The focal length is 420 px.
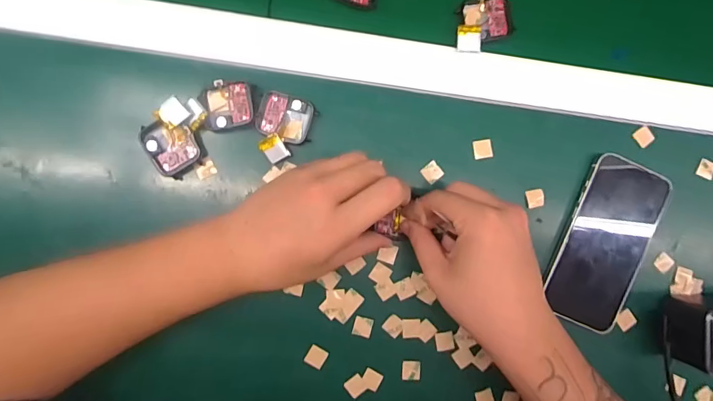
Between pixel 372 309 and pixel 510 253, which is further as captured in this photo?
pixel 372 309

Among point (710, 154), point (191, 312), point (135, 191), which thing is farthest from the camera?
point (710, 154)

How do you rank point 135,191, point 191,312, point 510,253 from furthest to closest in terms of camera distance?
point 135,191 → point 191,312 → point 510,253

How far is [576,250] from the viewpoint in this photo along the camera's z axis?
35.9cm

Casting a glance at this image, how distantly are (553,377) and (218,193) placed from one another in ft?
0.917

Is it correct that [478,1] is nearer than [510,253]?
No

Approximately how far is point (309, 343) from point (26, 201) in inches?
10.00

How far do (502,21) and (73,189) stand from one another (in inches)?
14.89

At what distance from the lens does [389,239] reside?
1.136 ft

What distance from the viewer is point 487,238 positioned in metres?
0.267

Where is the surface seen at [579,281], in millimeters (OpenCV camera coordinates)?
(191, 69, 362)

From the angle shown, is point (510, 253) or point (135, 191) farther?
point (135, 191)

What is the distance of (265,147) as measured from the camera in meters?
0.333

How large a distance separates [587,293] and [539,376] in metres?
0.120

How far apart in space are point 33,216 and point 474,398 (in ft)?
1.301

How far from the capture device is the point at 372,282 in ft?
1.171

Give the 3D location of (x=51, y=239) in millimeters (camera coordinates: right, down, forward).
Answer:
(-248, 31, 344)

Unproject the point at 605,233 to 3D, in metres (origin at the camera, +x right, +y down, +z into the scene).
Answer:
(0.213, 0.028, 0.361)

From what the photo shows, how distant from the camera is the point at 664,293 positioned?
38.1 cm

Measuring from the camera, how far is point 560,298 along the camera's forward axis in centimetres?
35.9

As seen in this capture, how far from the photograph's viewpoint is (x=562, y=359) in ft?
0.930

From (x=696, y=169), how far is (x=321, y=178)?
34.8 cm

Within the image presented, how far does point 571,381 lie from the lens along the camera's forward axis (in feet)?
0.930
